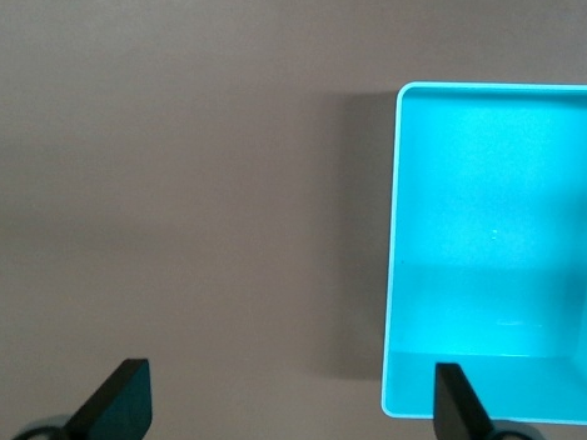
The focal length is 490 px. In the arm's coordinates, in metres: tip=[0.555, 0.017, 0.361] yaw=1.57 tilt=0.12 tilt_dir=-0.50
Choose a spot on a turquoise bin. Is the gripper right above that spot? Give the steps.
Turquoise bin: pixel (535, 191)
Where the gripper would land: (334, 176)
Error right in the image ≈ 0.211 m
Error up in the image ≈ -0.015 m
Image right, in the arm's axes = (cos(yaw), sin(yaw)) = (cos(1.57), sin(1.57)) = (0.001, 1.000)
Image up, in the arm's axes = (-sin(yaw), cos(yaw)) = (-1.000, 0.001)
Move = error right × image right + error up × image up = 0.211 × (0.001, 1.000) + (-0.015) × (-1.000, 0.001) = (0.015, 0.211) m
Target = tip + move = (0.555, 0.017) + (0.015, 0.211) = (0.570, 0.228) m
Distance to move = √(0.015² + 0.211²) = 0.212 m
Lined up (within 0.02 m)? 0.212 ≥ 0.02, so no
